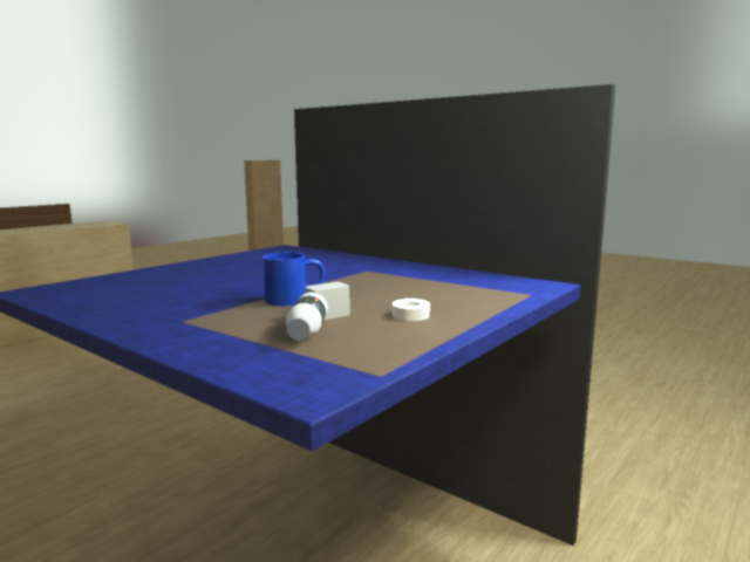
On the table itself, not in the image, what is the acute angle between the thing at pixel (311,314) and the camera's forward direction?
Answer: 3°
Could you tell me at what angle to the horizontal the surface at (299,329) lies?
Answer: 90°
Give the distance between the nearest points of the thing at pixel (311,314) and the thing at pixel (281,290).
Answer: 10.0cm
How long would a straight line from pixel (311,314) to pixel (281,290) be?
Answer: 18.9cm
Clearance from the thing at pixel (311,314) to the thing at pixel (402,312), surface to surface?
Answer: 10.3cm
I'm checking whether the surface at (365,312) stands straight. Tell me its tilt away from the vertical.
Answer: 90°
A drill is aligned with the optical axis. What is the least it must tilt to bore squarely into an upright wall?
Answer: 13°
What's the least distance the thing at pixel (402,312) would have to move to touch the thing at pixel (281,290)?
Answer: 15.4cm
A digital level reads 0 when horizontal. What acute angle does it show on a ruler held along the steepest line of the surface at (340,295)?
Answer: 90°
